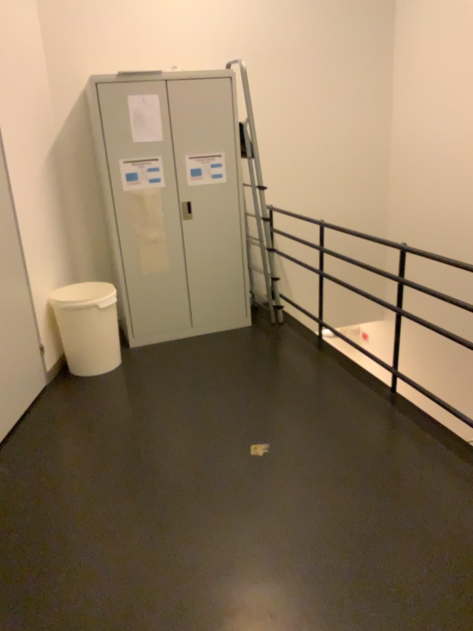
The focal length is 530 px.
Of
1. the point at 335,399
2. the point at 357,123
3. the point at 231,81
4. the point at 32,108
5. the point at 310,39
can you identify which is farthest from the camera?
the point at 357,123

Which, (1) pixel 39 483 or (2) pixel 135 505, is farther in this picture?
(1) pixel 39 483

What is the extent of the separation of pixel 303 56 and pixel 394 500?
11.7 feet

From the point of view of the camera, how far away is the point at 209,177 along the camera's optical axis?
387 cm

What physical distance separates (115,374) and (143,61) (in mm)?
2333

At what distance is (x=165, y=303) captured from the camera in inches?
159

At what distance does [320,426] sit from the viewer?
2820mm

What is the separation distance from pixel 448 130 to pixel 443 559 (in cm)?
324

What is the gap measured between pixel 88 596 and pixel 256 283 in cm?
278

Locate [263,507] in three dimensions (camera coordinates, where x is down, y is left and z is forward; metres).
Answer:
(0.84, -0.12, 2.24)

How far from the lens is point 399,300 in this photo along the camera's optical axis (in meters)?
2.93

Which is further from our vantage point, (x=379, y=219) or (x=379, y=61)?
(x=379, y=219)

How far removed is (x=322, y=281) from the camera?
3.84 m

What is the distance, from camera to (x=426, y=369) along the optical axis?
4531mm

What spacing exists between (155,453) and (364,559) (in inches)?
45.7

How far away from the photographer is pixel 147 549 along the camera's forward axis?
2.05 metres

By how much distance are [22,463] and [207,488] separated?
3.24ft

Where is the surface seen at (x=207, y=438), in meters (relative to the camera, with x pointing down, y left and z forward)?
(0.68, 0.15, 2.77)

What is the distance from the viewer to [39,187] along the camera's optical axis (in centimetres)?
360

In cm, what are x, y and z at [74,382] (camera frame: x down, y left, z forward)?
(50, 109, 356)

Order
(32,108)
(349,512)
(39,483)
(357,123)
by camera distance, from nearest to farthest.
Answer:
(349,512)
(39,483)
(32,108)
(357,123)

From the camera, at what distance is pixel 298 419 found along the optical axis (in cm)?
291
